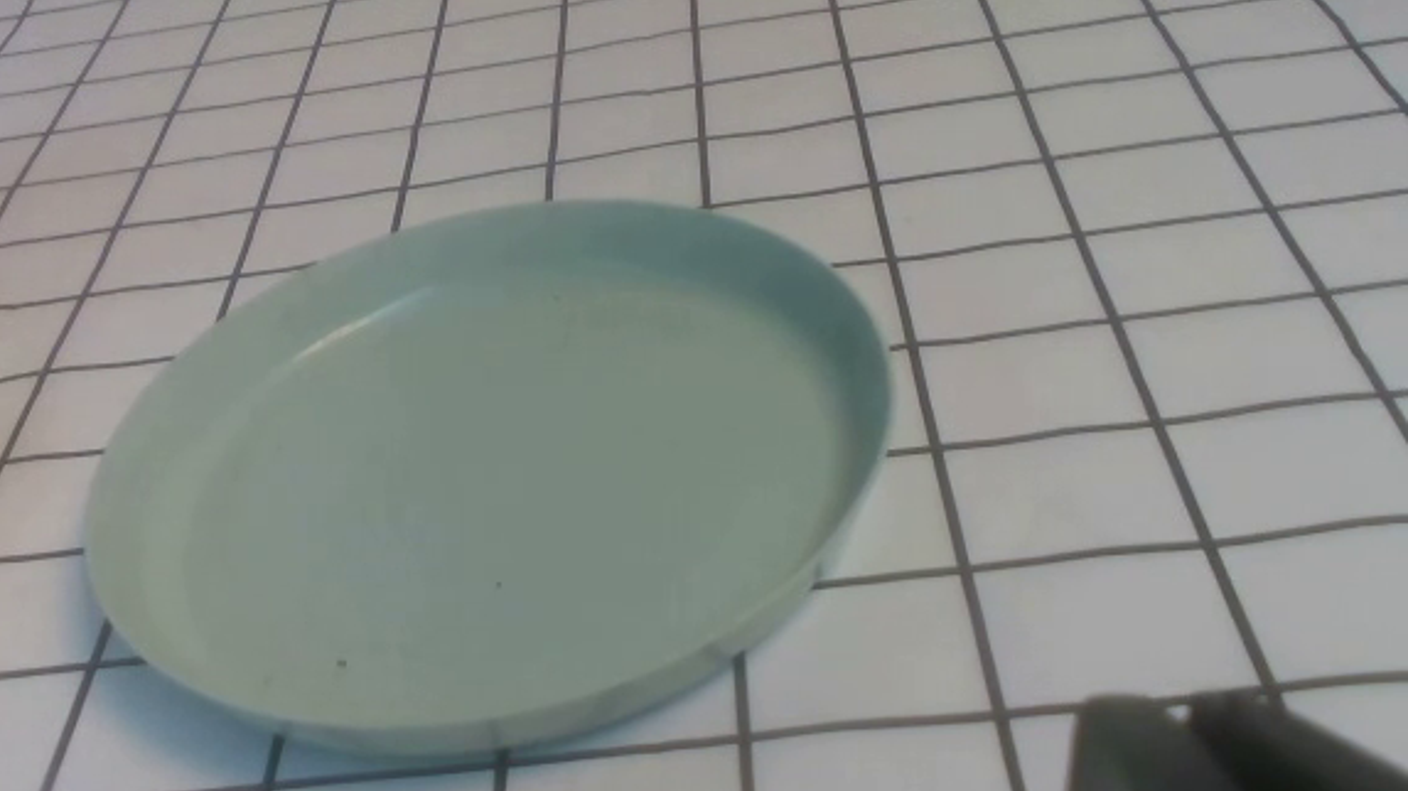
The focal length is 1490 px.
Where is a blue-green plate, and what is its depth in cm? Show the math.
Location: (509, 467)
Endpoints: (89, 565), (887, 397)
Span in the image = √((887 − 89)² + (565 − 397)²) = 815 px
Physical span ≈ 19.5 cm
Depth = focal length × physical span ÷ span in the image = 1490 × 19.5 ÷ 815 = 35.7 cm
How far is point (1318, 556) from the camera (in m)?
0.32
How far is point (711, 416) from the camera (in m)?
0.39
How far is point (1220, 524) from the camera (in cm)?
33.6
